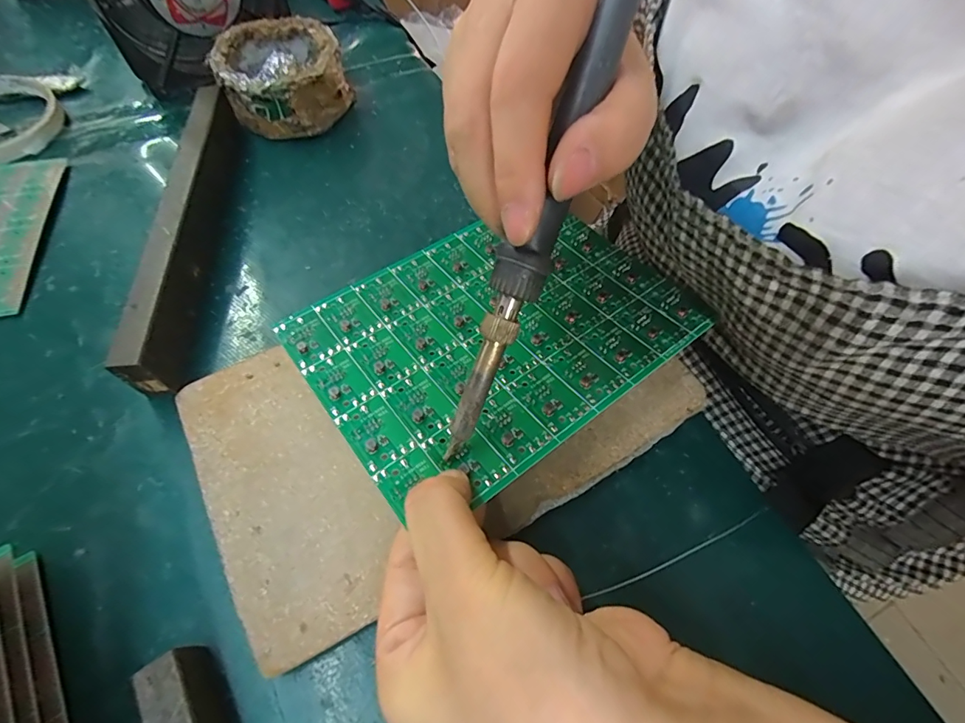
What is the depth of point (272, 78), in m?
0.30
